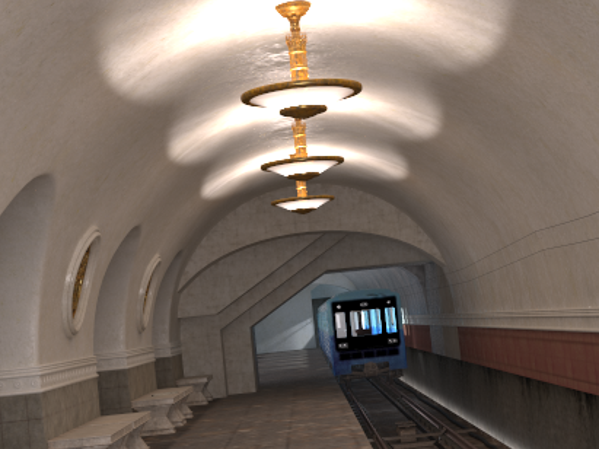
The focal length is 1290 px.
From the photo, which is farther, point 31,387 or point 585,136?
point 31,387

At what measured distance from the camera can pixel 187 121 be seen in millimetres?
14215

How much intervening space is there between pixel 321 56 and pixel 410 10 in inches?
90.7

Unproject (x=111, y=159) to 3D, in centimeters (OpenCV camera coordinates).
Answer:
(-187, -64, 1293)

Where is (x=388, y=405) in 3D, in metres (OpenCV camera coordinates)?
(2.42, 4.92, 34.98)

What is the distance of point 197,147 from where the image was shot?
53.0 feet

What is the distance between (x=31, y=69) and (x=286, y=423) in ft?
33.1

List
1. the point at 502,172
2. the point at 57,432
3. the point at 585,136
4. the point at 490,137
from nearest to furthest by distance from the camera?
the point at 585,136 < the point at 57,432 < the point at 490,137 < the point at 502,172

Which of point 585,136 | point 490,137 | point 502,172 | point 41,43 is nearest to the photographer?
point 41,43

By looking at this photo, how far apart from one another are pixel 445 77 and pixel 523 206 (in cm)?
302

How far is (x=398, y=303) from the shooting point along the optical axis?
37692mm

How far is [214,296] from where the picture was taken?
84.7ft

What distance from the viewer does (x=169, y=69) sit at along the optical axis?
37.9 feet

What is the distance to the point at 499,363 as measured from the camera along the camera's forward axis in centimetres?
2057

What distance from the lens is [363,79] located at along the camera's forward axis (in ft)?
46.0

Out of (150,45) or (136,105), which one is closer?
(150,45)

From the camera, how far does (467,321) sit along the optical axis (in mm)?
23996

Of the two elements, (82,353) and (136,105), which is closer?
(136,105)

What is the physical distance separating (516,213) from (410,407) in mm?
16087

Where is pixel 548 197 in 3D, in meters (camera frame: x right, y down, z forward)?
(2.68, -0.29, 13.79)

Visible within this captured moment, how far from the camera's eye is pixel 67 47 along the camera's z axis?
9019mm

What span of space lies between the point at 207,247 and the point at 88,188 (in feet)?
40.1

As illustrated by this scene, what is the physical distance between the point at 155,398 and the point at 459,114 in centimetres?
690
